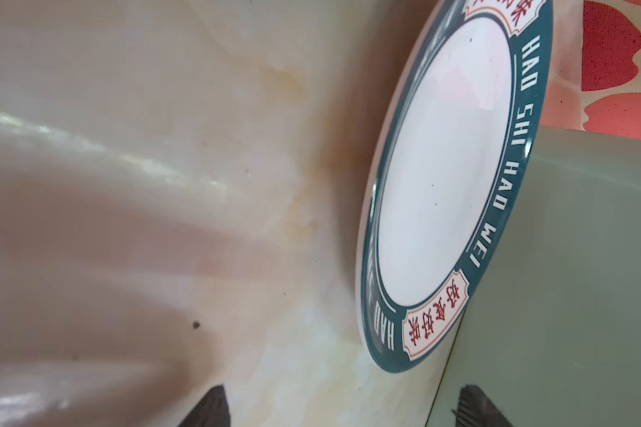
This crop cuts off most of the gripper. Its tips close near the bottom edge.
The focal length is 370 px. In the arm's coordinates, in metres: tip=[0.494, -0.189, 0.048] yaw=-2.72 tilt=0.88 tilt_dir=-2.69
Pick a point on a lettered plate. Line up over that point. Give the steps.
Lettered plate: at (453, 148)
Where the gripper would land: (257, 337)
Error right in the picture ≈ 0.121 m
Error up in the picture ≈ 0.027 m
Picture right, in the arm's axes = (cos(yaw), sin(yaw)) = (cos(-2.72), sin(-2.72)) = (-0.912, -0.409)
Picture up, in the arm's axes = (-sin(yaw), cos(yaw)) = (0.409, -0.912)
Move = error right * picture right + error up * picture up = 0.121 * (-0.912, -0.409) + 0.027 * (0.409, -0.912) = (-0.099, -0.074) m
Goal = tip + move = (0.494, -0.189) + (-0.099, -0.074) = (0.395, -0.263) m
Length of the move = sqrt((-0.099)^2 + (-0.074)^2) = 0.124 m
Lined up before moving (within 0.02 m)? 0.124 >= 0.02, so no
